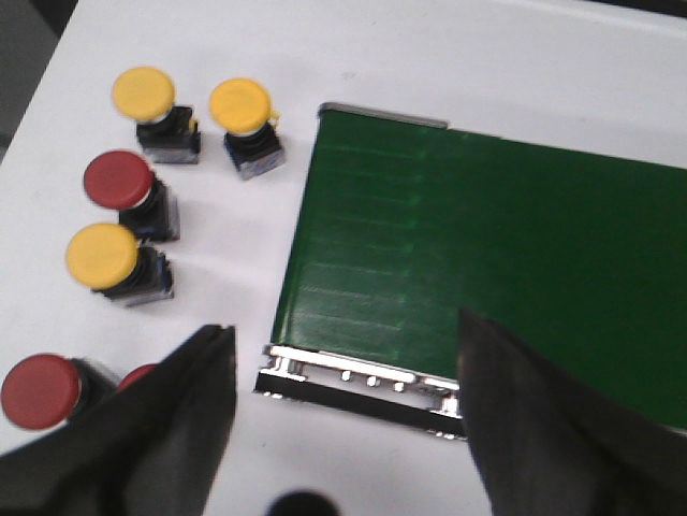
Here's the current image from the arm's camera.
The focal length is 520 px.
depth at point (322,464) (centimeters) = 32.3
point (478,155) camera range (centimeters) = 31.4
point (191,438) distance from lens (centimeters) = 8.9
point (110,442) range from camera (centimeters) = 6.9
point (311,312) observed depth (centimeters) = 28.3
point (452,82) range from camera (centimeters) = 41.0
point (435,407) range from camera (centimeters) = 29.2
